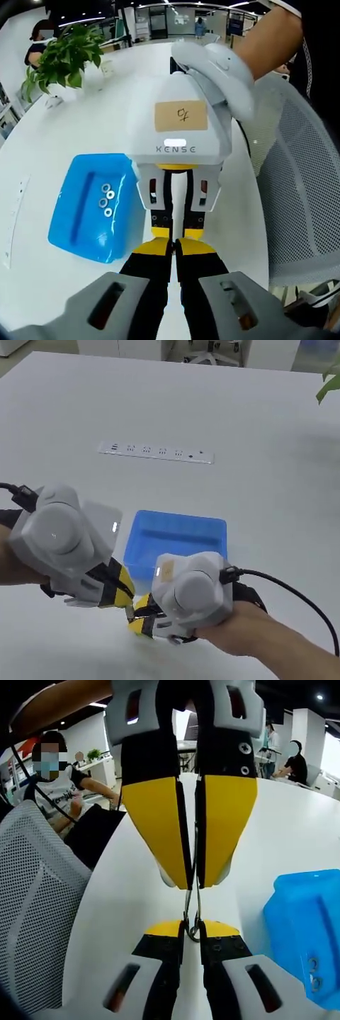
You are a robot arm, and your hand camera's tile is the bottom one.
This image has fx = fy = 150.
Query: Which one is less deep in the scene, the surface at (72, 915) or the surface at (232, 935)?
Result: the surface at (232, 935)
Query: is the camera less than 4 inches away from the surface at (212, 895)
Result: no
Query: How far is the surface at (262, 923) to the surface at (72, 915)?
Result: 9.8 inches
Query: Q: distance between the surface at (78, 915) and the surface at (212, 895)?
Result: 6.9 inches
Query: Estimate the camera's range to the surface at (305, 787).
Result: 48.8 inches
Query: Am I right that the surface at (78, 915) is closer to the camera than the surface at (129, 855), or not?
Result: yes
